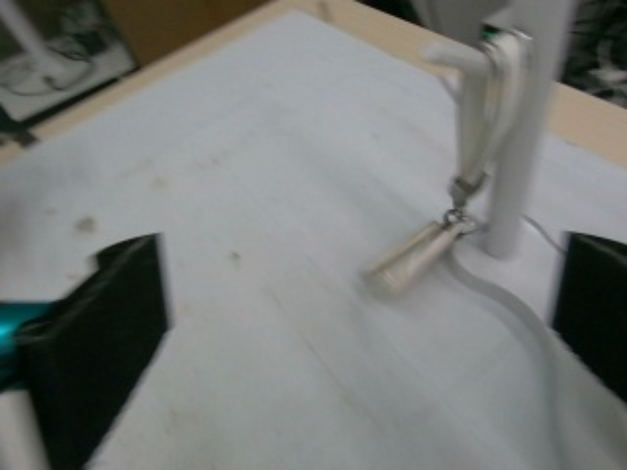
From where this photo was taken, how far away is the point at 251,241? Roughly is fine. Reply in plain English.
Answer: Approximately 32 cm.
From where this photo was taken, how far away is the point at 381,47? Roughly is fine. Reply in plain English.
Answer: Approximately 45 cm.
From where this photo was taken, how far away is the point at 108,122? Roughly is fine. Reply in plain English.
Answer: Approximately 48 cm.
